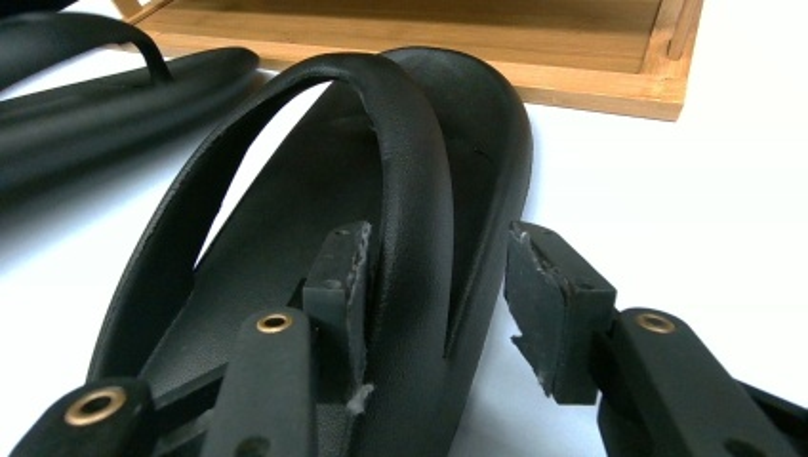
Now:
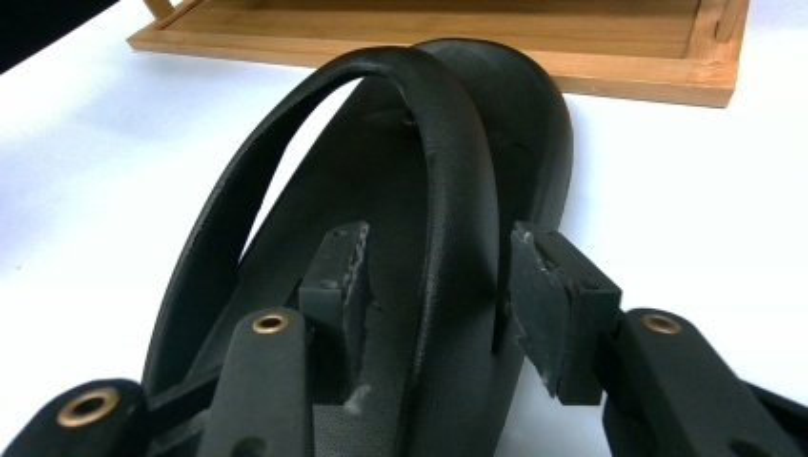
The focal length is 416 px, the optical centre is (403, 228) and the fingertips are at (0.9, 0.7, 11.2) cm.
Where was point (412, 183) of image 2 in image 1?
[374, 189]
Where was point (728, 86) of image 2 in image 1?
[678, 101]
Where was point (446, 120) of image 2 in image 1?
[404, 126]
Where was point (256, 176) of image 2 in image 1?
[214, 178]
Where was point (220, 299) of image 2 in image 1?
[173, 304]
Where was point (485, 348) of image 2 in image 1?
[437, 352]
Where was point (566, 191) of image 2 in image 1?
[524, 198]
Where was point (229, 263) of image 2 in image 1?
[184, 267]
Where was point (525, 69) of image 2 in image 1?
[489, 79]
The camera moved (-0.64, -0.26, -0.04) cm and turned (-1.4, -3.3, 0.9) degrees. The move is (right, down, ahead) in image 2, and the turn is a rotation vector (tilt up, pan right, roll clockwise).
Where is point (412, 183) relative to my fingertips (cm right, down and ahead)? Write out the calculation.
In image 1: (374, 189)
Lens distortion: small
Corrected for the turn = (374, 189) rotated by (1.4, 3.3, -0.9) degrees = (397, 179)
Disparity in x = 397 − 412 = -15 px
Pixels from centre = 397 − 403 = -6 px
Depth = (focal length × move right − pixels from centre × move ahead) ÷ disparity = (416 × (-0.64) − (-6) × (-0.04)) ÷ (-15) = (-266.24 − 0.24) ÷ (-15) = -266.48 ÷ (-15) = 17.8 cm
Right of the camera = (x − centre x) × depth ÷ focal length = (412 − 403) × 17.8 ÷ 416 = 0.4 cm
Down from the camera = (y − centre y) × depth ÷ focal length = (183 − 228) × 17.8 ÷ 416 = -1.9 cm
Offset = (right, down, depth) − fingertips = (0.4, -1.9, 17.8) − (0.9, 0.7, 11.2) = (-0.5, -2.6, 6.6) cm
Between the fingers? no
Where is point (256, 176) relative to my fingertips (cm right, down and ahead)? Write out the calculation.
In image 1: (214, 178)
Lens distortion: small
Corrected for the turn = (214, 178) rotated by (1.4, 3.3, -0.9) degrees = (241, 172)
Disparity in x = 241 − 256 = -15 px
Pixels from centre = 241 − 403 = -162 px
Depth = (focal length × move right − pixels from centre × move ahead) ÷ disparity = (416 × (-0.64) − (-162) × (-0.04)) ÷ (-15) = (-266.24 − 6.48) ÷ (-15) = -272.72 ÷ (-15) = 18.2 cm
Right of the camera = (x − centre x) × depth ÷ focal length = (256 − 403) × 18.2 ÷ 416 = -6.4 cm
Down from the camera = (y − centre y) × depth ÷ focal length = (176 − 228) × 18.2 ÷ 416 = -2.3 cm
Offset = (right, down, depth) − fingertips = (-6.4, -2.3, 18.2) − (0.9, 0.7, 11.2) = (-7.3, -3.0, 7.0) cm
Between the fingers? no
